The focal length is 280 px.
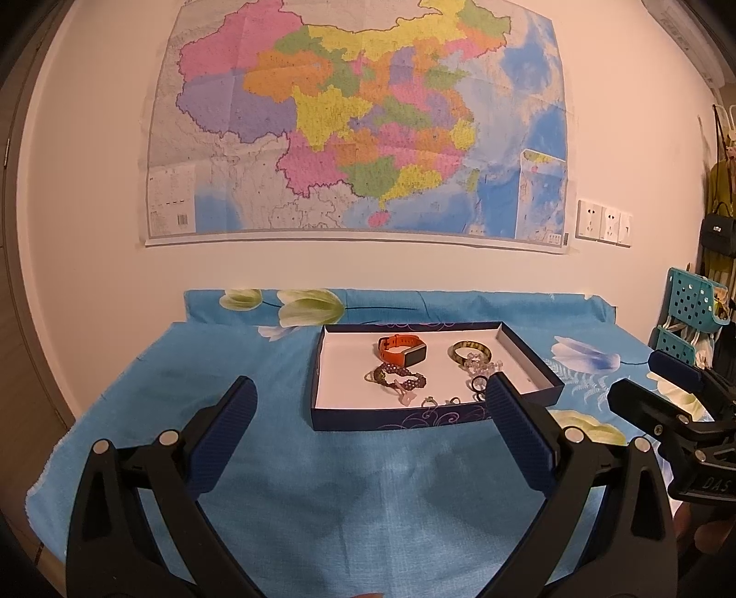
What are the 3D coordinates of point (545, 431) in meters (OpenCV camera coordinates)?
(0.051, 0.039, 0.064)

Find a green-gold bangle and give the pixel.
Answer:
(469, 352)

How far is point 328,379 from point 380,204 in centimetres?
30.5

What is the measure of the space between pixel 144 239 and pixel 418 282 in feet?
1.950

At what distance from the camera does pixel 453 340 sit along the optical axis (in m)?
0.435

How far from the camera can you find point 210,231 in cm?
47.2

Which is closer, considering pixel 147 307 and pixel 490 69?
pixel 490 69

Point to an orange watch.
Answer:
[401, 351]

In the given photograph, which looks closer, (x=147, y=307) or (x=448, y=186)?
(x=448, y=186)

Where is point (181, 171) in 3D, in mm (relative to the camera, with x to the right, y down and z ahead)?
(-370, -245, 425)

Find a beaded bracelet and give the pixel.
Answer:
(399, 378)

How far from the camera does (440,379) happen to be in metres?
0.347

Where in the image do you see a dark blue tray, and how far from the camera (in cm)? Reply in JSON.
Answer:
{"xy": [396, 420], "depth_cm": 26.0}

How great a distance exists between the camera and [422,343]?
1.309ft

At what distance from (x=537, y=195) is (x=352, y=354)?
47.5cm

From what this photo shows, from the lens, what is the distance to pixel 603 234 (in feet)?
1.674

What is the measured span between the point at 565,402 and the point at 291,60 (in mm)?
700

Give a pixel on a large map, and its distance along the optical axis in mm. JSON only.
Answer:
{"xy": [359, 124], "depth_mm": 424}

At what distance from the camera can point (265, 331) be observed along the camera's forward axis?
445mm

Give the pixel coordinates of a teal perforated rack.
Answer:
(695, 313)

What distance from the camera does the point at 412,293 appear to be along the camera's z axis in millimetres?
524

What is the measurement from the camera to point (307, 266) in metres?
0.507

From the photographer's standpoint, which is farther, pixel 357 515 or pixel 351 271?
pixel 351 271
